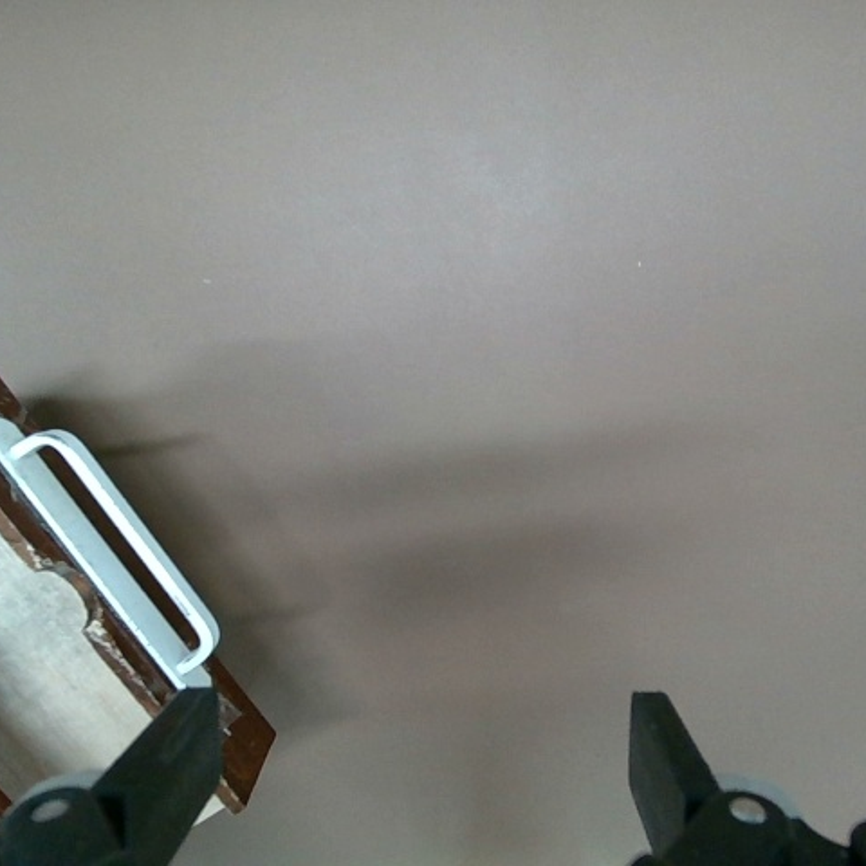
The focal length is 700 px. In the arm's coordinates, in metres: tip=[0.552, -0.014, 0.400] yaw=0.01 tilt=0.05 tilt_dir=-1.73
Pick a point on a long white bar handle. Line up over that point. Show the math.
Long white bar handle: pixel (103, 545)
Where the gripper would land: (456, 399)
Error right in the image ≈ -0.211 m
Error up in the image ≈ -0.062 m
Image right, in the arm's axes = (cos(yaw), sin(yaw)) = (cos(0.01), sin(0.01)) = (1.000, 0.010)
Image up, in the arm's axes = (-sin(yaw), cos(yaw)) = (-0.010, 1.000)
Move = error right × image right + error up × image up = -0.211 × (1.000, 0.010) + (-0.062) × (-0.010, 1.000) = (-0.210, -0.064) m
New position = tip + move = (0.552, -0.014) + (-0.210, -0.064) = (0.342, -0.078) m
Length of the move = √((-0.210)² + (-0.064)²) = 0.220 m
Lined up already (within 0.02 m)? 0.220 ≥ 0.02, so no
